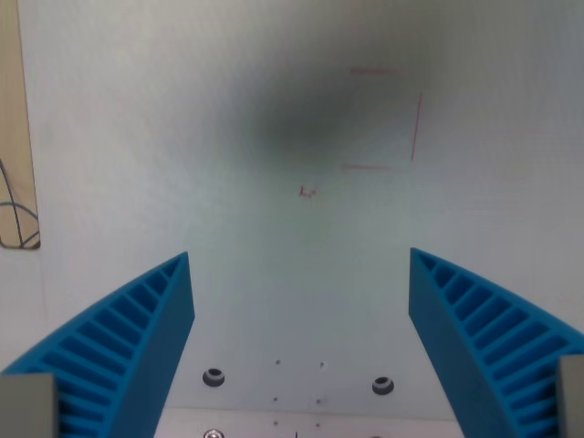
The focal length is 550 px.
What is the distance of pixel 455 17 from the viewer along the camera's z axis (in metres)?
0.36

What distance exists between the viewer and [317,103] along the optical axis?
374 millimetres

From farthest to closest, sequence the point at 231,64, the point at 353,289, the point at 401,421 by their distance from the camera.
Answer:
the point at 401,421 > the point at 353,289 > the point at 231,64

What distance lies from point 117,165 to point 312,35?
161 mm

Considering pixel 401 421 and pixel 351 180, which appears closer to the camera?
pixel 351 180

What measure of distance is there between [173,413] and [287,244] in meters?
0.17

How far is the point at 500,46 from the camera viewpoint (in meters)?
0.36

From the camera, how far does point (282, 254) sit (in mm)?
412

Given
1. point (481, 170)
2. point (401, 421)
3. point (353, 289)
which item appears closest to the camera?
point (481, 170)

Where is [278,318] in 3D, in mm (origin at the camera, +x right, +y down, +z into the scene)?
(-13, 73, 430)

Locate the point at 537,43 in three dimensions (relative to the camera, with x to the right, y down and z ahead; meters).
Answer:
(0.158, -0.118, 0.363)

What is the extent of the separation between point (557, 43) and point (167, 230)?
0.29m

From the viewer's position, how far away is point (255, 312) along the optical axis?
1.406 feet

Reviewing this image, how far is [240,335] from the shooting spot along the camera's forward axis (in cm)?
43.5

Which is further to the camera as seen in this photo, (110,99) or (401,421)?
(401,421)

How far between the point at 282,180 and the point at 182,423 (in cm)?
22.1

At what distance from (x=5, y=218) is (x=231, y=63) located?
0.654 feet

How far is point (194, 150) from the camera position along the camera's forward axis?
0.39 meters

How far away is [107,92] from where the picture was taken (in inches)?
14.58

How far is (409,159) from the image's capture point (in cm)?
38.9

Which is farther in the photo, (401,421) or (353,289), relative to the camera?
(401,421)

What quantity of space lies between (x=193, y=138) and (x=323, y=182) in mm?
96

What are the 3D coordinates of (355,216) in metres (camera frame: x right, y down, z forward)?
(0.044, -0.006, 0.403)
